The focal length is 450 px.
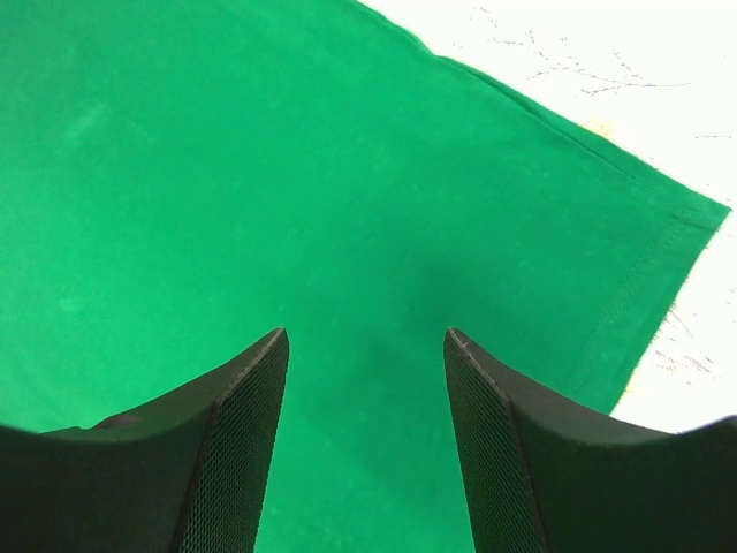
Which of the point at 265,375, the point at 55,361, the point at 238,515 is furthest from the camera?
the point at 55,361

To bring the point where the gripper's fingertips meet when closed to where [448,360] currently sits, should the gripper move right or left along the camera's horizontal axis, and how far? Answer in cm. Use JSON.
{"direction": "right", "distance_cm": 2.7}

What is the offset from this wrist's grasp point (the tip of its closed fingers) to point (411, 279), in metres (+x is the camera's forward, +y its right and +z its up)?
(0.106, 0.025, 0.020)

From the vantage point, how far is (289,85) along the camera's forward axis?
270 mm

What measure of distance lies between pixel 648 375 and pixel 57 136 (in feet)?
1.292

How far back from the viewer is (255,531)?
11.0cm

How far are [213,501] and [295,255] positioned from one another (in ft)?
0.646

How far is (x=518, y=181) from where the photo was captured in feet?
0.801

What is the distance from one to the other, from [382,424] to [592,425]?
199mm

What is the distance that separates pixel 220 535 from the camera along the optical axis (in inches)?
3.34

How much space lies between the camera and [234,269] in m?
0.278

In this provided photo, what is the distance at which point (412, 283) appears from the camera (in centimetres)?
25.6

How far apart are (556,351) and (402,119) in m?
0.154

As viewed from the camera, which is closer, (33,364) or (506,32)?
(506,32)

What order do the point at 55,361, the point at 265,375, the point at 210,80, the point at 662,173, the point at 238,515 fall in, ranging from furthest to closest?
1. the point at 55,361
2. the point at 210,80
3. the point at 662,173
4. the point at 265,375
5. the point at 238,515

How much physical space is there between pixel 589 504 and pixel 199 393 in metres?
0.071

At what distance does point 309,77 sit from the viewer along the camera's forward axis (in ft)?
0.880

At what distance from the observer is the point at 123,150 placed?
29.3 centimetres

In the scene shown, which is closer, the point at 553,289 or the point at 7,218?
the point at 553,289

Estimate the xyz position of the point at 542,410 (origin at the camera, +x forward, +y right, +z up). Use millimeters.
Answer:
(81, 31, -23)

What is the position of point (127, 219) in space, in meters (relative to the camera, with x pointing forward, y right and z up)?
(0.293, -0.158, 0.040)

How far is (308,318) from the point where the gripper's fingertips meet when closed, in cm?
12.4

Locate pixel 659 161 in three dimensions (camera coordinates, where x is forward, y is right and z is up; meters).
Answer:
(0.232, 0.151, 0.062)

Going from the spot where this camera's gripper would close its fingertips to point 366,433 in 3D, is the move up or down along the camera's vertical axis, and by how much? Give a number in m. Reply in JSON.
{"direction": "down", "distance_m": 0.069}

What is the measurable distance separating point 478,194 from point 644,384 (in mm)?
132

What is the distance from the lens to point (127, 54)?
0.293 m

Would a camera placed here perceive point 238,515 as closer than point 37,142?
Yes
